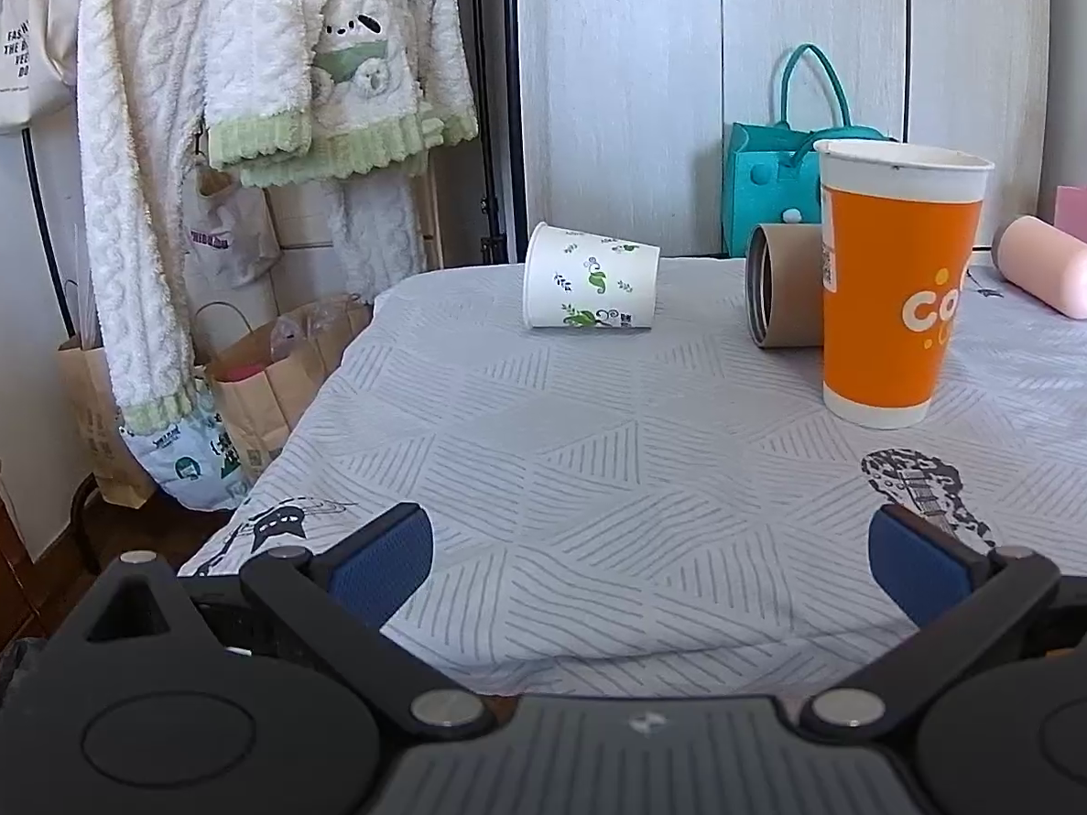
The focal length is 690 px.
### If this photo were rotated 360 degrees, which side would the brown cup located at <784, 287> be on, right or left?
right

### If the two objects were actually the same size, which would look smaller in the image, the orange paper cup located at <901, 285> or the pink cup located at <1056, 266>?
the pink cup

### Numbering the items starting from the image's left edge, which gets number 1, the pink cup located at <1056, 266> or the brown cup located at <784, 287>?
the brown cup

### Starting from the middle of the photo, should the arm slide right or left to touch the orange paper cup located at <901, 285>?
right

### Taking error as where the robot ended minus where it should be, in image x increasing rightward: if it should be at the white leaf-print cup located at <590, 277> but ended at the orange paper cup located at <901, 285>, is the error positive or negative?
positive

